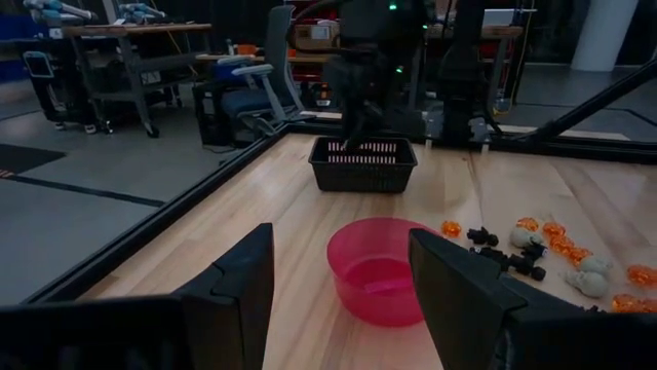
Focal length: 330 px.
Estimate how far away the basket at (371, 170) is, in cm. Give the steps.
Physical size ≈ 14.7 cm
Edges: (311, 163), (415, 166)
Size in pixels = √((415 - 311)² + (166 - 163)²) = 104 px
Distance = focal length · physical size / size in pixels = 330 · 14.7 / 104 = 46.6 cm
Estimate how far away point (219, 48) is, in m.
3.607
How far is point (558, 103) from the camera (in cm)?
326.8
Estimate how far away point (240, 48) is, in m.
2.810
